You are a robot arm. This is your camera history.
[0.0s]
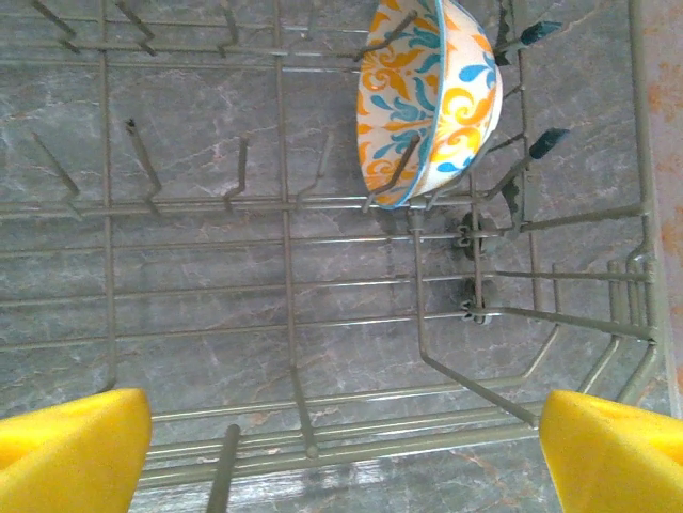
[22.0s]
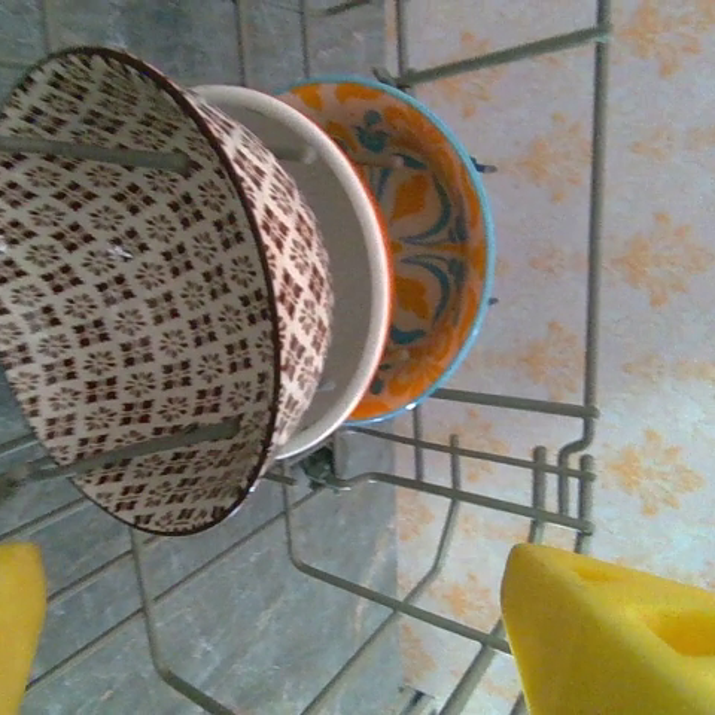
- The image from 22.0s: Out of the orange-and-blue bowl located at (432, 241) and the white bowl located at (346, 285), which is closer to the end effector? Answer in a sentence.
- Go with the white bowl.
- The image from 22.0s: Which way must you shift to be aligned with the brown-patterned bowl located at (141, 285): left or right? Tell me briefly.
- Left, judging by the image.
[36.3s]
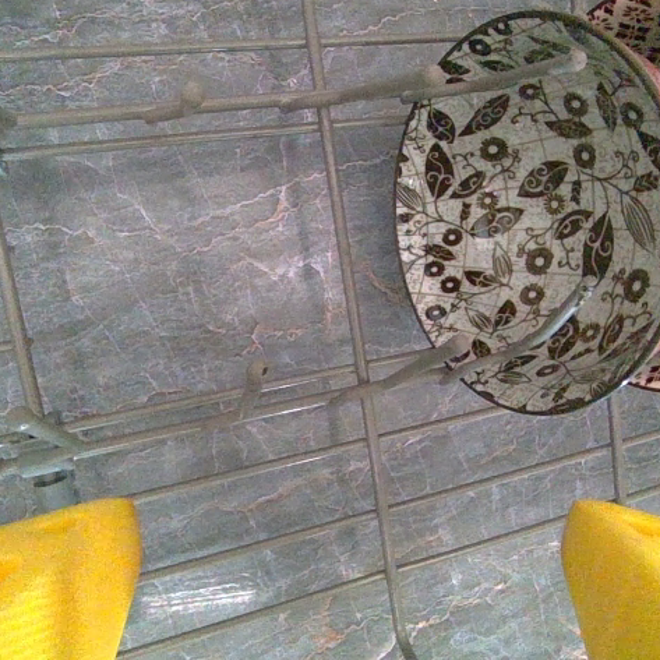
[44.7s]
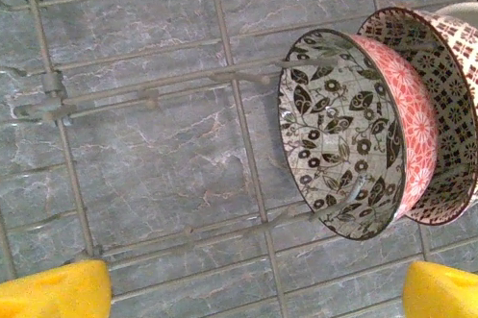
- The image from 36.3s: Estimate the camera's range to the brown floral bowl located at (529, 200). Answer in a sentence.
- I'd estimate 21.1cm.
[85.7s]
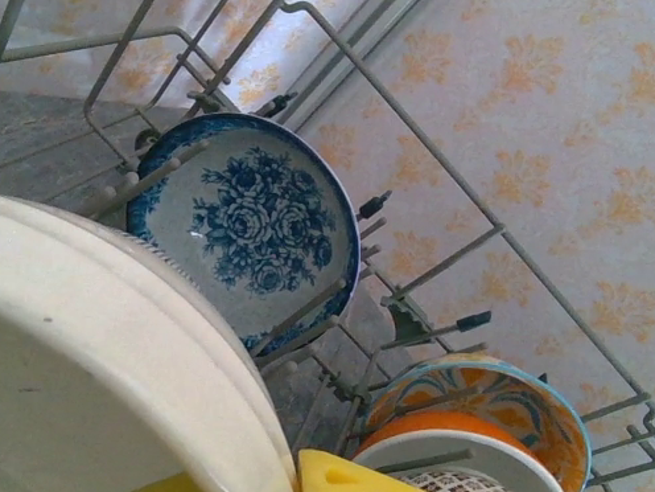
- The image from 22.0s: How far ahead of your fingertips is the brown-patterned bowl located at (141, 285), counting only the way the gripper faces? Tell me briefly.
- 11.5cm from the fingertips.
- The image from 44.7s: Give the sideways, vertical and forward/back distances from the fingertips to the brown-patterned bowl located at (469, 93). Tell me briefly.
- 8.5cm right, 2.3cm up and 7.4cm forward.
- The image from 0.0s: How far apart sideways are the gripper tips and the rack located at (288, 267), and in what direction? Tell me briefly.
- Roughly 4.2cm left for the rack located at (288, 267).
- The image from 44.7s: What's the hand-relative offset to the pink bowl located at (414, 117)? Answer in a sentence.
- Shift 6.8cm right, 0.9cm up and 8.2cm forward.
